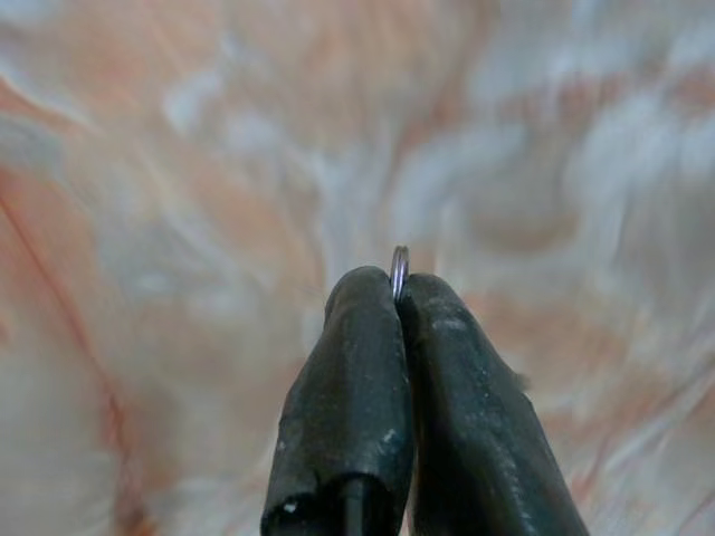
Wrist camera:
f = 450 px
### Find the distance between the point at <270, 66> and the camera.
Maybe 151 millimeters.

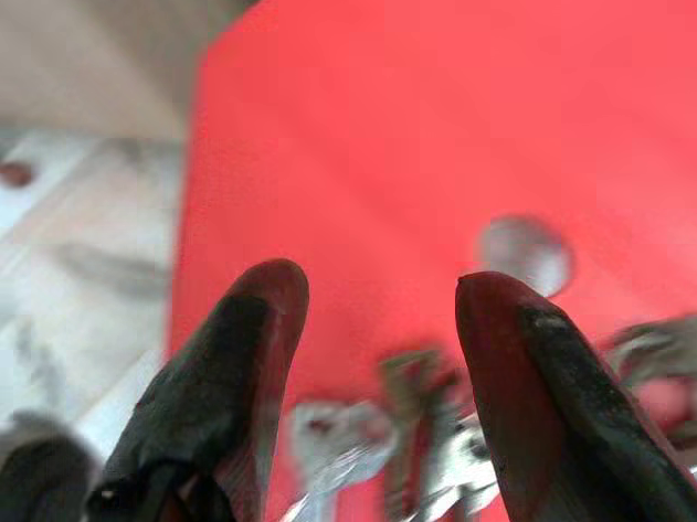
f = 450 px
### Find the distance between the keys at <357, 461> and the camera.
Maybe 141 millimeters.

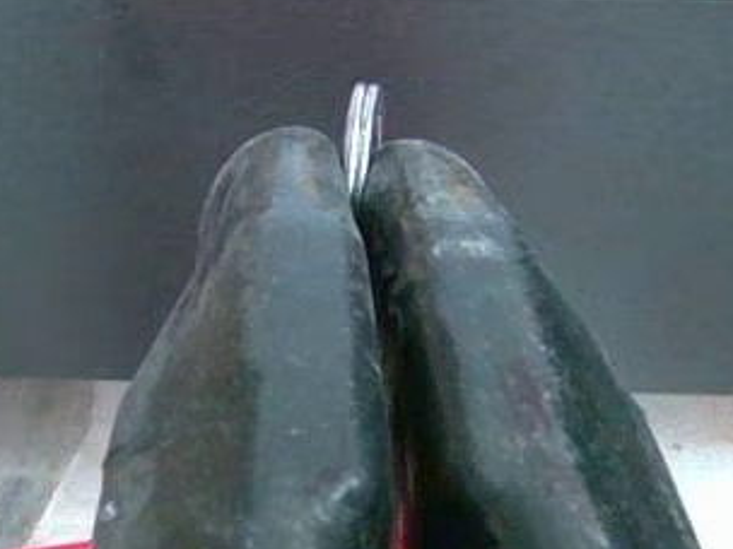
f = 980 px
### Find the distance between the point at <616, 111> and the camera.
Maybe 530 millimeters.

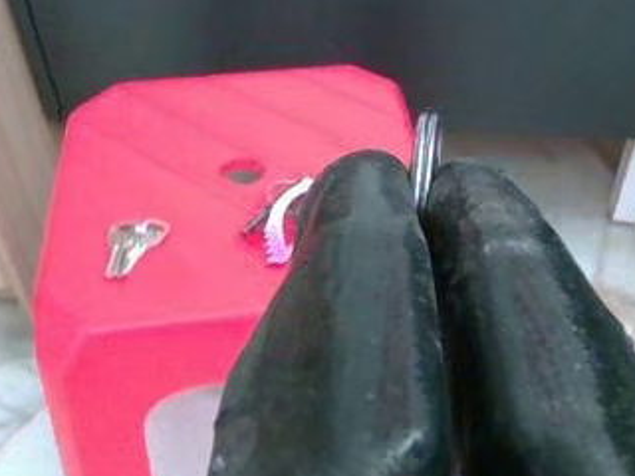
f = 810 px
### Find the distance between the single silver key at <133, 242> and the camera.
Maybe 530 millimeters.

